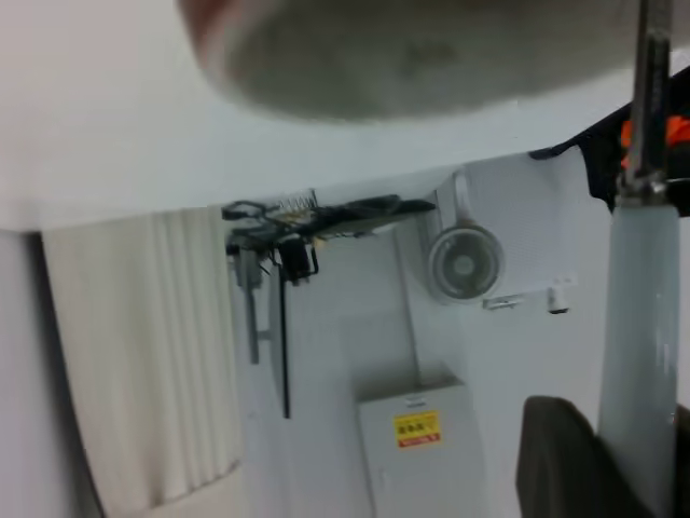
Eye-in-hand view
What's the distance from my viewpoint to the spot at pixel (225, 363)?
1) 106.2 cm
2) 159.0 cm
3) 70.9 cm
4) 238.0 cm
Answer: 3
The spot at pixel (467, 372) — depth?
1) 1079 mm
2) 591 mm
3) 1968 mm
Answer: 3
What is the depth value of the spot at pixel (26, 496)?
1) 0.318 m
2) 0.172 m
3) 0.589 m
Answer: 3
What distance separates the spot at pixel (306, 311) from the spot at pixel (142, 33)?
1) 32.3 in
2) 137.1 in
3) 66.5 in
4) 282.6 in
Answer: 3
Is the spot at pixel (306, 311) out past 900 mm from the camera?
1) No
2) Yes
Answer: 2
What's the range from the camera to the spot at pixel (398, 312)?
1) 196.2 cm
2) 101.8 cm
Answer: 1
